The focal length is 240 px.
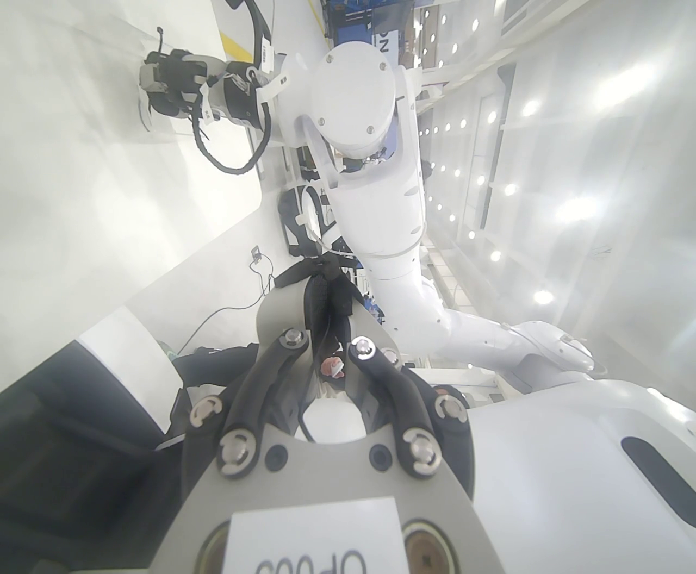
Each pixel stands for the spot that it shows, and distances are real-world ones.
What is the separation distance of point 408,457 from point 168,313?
1.293 m

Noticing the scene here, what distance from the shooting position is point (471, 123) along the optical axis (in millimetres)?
5531

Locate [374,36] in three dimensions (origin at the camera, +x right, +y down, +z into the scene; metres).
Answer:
(0.721, -4.543, 4.425)

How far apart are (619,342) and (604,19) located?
4.375 m

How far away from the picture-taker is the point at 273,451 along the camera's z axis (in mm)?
63

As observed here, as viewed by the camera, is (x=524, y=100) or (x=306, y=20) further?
(x=524, y=100)

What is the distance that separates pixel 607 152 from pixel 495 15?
3.349 m

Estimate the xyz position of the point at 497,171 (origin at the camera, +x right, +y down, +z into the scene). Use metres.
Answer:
(3.351, -2.336, 4.986)

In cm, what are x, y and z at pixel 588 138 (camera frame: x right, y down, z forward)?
(366.5, -212.4, 350.8)

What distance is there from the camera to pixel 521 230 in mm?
4569

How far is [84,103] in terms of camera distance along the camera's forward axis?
23.0cm

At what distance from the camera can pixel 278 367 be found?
0.272ft

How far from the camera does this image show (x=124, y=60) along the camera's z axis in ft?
0.884

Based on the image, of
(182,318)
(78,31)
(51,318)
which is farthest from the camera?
(182,318)

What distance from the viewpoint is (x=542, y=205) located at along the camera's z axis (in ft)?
13.670

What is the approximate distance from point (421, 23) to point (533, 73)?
7.454 feet

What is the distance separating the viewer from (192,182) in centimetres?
36.8

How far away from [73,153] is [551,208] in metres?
5.547

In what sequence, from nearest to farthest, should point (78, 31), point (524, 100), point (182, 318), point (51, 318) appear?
point (51, 318) < point (78, 31) < point (182, 318) < point (524, 100)

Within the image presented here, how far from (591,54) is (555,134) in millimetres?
955

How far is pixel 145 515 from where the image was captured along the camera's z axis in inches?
17.64

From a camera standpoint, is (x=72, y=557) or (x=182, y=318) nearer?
(x=72, y=557)

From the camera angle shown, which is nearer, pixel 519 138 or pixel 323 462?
pixel 323 462
